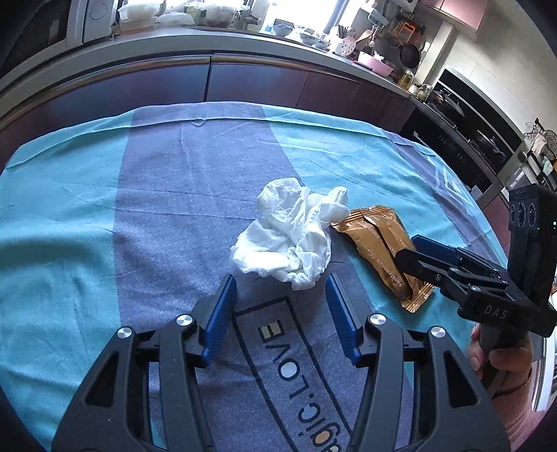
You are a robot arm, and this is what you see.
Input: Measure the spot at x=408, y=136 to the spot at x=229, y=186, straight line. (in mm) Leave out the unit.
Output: 1540
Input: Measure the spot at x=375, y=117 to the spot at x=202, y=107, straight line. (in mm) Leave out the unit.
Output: 1156
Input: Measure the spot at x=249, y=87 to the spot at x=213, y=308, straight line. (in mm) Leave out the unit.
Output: 590
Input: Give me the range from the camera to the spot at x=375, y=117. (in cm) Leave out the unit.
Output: 105.0
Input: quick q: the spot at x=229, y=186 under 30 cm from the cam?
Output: Yes.
